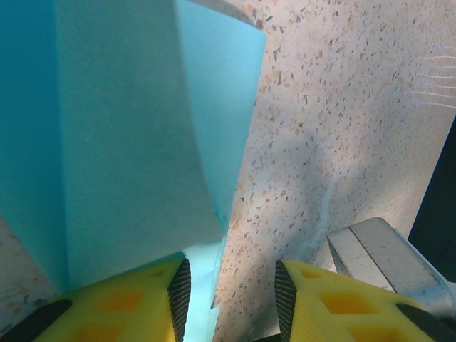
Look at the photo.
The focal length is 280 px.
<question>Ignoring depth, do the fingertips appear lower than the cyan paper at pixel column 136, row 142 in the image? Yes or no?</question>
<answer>yes</answer>
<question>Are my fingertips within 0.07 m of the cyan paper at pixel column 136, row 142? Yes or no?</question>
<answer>yes</answer>
